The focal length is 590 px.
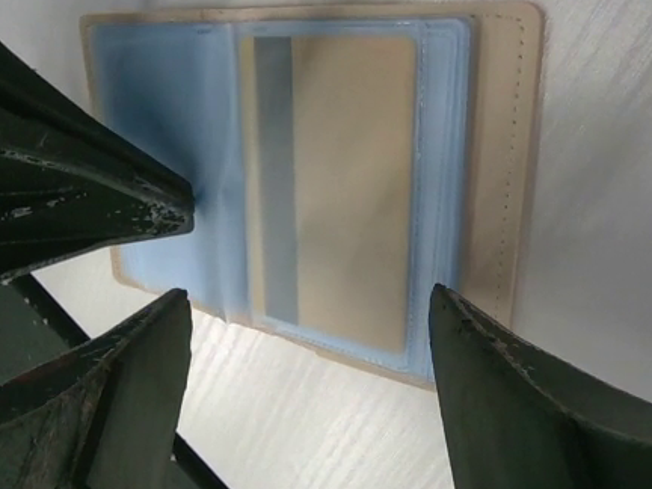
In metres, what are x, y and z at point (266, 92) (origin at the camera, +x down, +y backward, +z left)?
(-0.044, -0.172, 0.017)

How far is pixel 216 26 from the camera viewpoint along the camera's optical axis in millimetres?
177

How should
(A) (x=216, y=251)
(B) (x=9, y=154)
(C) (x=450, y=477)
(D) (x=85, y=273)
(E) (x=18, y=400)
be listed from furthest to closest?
1. (D) (x=85, y=273)
2. (A) (x=216, y=251)
3. (C) (x=450, y=477)
4. (B) (x=9, y=154)
5. (E) (x=18, y=400)

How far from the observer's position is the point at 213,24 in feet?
0.583

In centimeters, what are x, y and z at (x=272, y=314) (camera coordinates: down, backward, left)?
(2.3, -19.6, 1.8)

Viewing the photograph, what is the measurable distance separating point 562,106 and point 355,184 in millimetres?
57

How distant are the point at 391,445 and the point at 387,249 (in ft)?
0.222

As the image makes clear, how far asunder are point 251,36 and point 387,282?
8.1 cm

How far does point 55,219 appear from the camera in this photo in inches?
7.00

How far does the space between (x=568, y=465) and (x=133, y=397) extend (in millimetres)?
68

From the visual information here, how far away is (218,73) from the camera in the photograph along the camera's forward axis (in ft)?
0.590

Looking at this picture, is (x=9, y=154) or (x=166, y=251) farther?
(x=166, y=251)

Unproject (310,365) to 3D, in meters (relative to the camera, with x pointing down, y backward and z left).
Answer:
(0.040, -0.199, 0.005)

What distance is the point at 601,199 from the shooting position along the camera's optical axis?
133 millimetres

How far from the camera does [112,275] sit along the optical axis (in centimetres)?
25.0

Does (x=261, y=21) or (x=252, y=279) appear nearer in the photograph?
(x=261, y=21)

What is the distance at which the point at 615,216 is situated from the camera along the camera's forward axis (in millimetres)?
133

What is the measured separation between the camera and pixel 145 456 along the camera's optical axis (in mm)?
109

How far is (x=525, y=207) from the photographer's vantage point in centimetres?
14.2

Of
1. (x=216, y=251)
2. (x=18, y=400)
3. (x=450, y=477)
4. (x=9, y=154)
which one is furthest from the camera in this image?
(x=216, y=251)

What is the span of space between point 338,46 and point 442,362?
85mm

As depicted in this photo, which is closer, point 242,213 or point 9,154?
point 9,154

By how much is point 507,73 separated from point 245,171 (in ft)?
0.279
